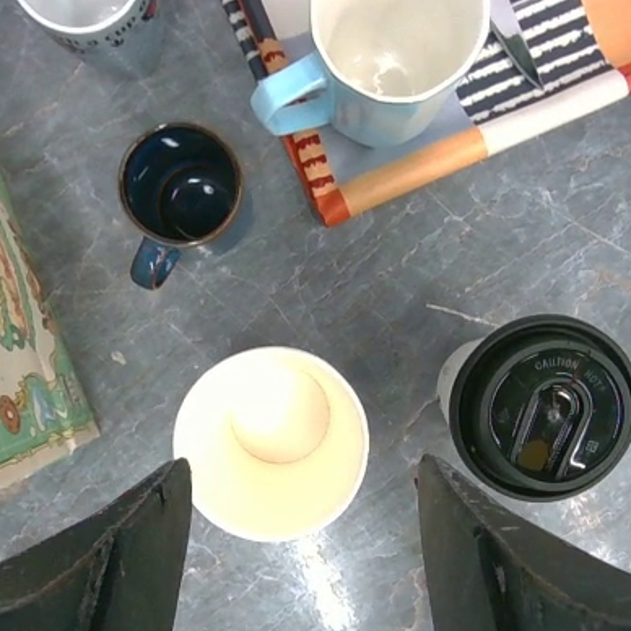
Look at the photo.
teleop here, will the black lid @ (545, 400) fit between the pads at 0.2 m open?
Yes
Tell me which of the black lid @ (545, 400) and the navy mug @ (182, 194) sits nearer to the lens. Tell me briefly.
The black lid is nearer.
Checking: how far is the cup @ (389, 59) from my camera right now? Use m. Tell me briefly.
It's about 0.385 m away.
